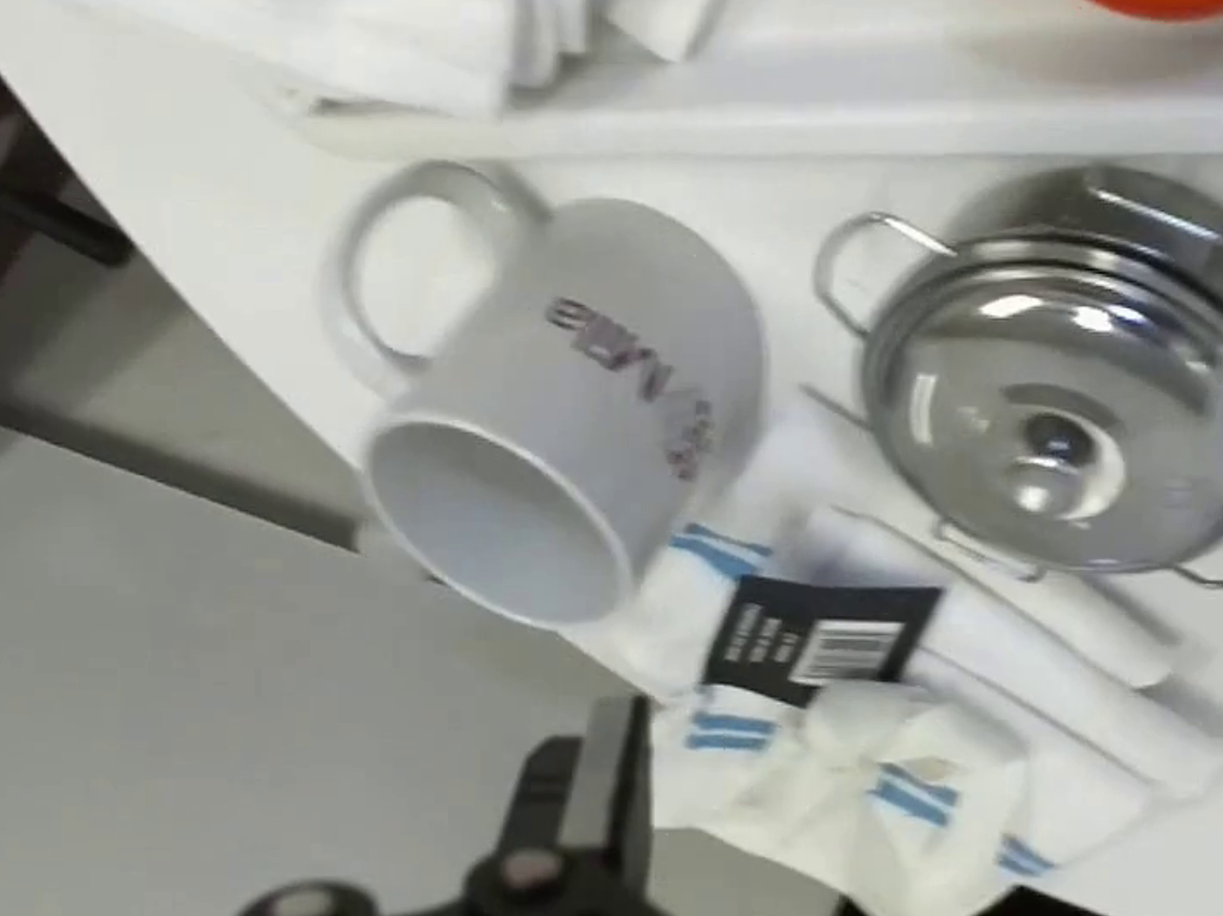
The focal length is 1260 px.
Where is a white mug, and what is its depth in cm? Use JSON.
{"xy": [579, 407], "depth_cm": 30.9}
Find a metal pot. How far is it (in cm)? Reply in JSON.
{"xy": [1046, 338], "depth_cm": 27.5}
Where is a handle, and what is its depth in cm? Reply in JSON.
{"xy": [495, 200], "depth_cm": 34.9}
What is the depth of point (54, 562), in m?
0.924
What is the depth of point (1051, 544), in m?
0.318
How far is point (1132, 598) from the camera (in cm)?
37.7
